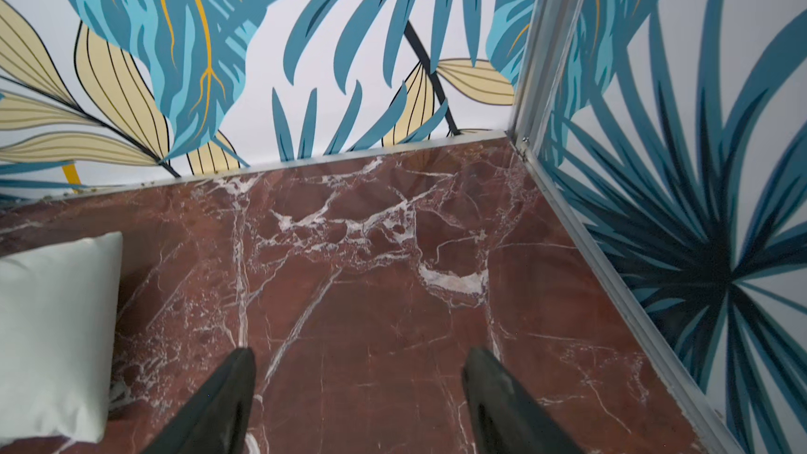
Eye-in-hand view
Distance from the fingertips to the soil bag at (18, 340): 11 in.
